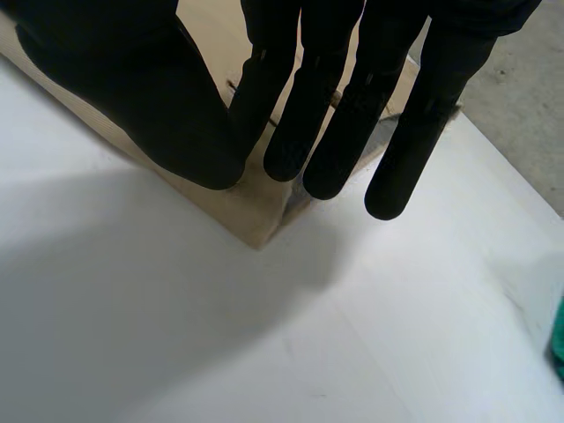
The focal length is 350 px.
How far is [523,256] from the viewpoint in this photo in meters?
0.312

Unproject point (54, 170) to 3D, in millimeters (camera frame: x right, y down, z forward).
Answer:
(-75, -13, 115)

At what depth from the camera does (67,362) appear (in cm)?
8.6

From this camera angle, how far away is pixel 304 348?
12.6cm

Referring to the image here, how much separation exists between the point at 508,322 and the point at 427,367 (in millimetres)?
104

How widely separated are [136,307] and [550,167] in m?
0.627

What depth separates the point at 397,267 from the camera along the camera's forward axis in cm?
19.0

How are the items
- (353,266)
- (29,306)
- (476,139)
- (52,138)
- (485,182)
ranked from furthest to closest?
(476,139) > (485,182) > (353,266) > (52,138) > (29,306)

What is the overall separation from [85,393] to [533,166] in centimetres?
64.3

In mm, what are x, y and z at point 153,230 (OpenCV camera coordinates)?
(-44, 8, 122)

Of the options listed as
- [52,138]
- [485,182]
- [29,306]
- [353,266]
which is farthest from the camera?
[485,182]

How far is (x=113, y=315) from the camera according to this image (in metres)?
0.098

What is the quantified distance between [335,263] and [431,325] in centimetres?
6.3

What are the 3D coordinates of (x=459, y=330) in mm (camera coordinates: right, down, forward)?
(98, 66, 187)

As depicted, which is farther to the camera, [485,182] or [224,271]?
[485,182]

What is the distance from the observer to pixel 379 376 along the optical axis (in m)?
0.138

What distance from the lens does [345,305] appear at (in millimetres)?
151

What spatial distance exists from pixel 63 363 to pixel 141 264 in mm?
35

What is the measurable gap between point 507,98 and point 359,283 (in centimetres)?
53.5

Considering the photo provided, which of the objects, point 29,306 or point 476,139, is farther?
point 476,139

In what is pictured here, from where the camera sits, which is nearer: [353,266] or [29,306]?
[29,306]

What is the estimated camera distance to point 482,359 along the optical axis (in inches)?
7.19

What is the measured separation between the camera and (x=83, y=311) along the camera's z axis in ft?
0.311
